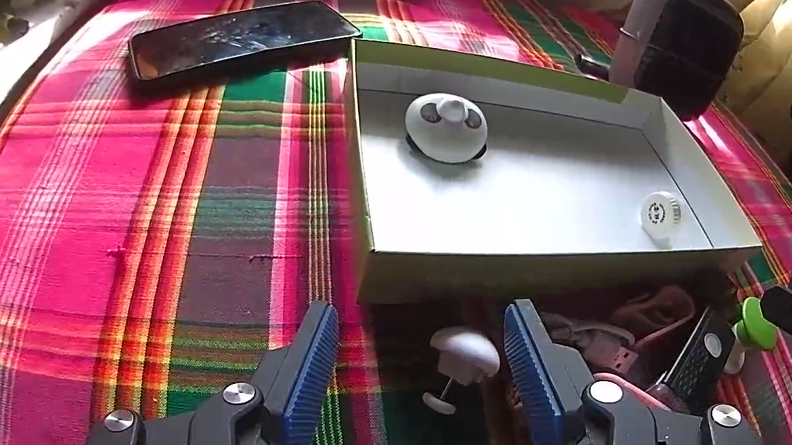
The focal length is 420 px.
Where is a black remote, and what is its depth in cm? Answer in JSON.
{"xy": [698, 358], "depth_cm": 14.8}
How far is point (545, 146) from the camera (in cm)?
25.6
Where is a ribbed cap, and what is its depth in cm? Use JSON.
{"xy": [659, 213], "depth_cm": 21.6}
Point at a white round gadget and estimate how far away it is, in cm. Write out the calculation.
Position in the image: (445, 126)
Edge pixels: (405, 128), (488, 128)
Size in the image = 488 − 405 = 83 px
Real size ≈ 4.5 cm
Distance = focal length × real size ÷ size in the image = 420 × 4.5 ÷ 83 = 22.8 cm
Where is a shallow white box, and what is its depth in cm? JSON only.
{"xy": [529, 265], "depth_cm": 15.1}
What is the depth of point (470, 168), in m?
0.224
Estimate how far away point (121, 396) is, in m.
0.108
